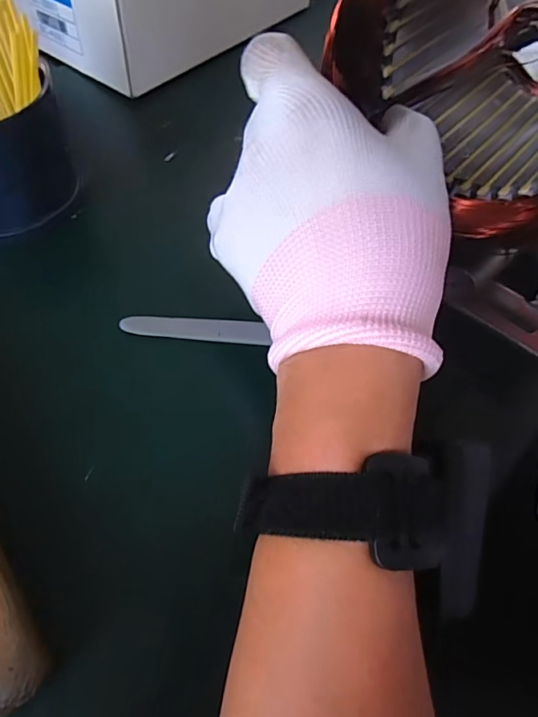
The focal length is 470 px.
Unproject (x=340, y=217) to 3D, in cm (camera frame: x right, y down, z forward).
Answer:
(2.4, -4.9, 17.5)

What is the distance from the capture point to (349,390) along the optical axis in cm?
16.3

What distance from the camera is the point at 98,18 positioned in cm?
35.0

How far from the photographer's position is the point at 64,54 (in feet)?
1.318

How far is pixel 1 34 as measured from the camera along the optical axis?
26.6 cm

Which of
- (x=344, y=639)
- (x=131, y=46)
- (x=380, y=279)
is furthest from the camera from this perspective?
(x=131, y=46)

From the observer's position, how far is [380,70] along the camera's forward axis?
0.236 metres

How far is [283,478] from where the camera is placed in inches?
6.54

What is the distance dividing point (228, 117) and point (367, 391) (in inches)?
12.71

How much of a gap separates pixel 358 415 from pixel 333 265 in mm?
56

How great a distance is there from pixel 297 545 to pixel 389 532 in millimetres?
29

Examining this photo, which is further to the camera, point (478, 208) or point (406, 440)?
point (478, 208)

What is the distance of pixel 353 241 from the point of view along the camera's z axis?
0.174 metres

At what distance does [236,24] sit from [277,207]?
1.126ft

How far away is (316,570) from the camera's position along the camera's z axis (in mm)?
146

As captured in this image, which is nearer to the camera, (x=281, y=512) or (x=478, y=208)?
(x=281, y=512)

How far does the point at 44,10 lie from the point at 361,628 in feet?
1.592

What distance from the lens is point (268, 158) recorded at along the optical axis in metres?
0.182

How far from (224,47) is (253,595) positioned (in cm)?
45.2

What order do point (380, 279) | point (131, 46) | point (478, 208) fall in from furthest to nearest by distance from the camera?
point (131, 46), point (478, 208), point (380, 279)

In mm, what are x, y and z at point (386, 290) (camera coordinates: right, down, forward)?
(40, -23, 173)

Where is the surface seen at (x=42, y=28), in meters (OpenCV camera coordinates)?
(-0.196, -0.279, 0.395)
